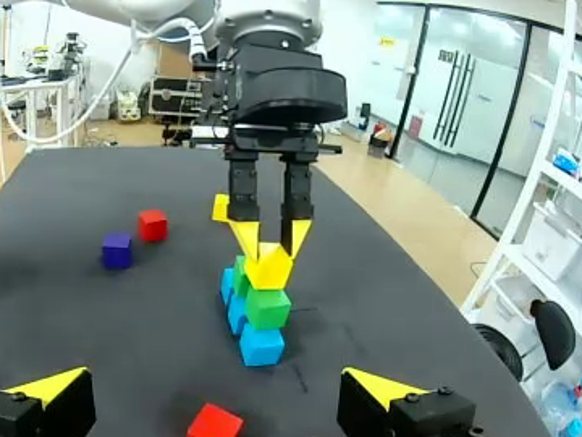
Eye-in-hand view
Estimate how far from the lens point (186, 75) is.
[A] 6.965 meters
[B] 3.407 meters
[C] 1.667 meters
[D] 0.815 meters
B
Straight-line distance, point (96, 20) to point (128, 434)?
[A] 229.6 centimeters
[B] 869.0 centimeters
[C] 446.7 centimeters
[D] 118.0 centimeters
C
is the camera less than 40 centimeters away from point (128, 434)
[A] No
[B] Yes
B
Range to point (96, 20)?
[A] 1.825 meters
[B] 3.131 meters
B
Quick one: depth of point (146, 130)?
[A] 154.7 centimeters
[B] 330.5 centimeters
B
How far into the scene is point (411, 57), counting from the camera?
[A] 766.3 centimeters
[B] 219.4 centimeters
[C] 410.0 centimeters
C
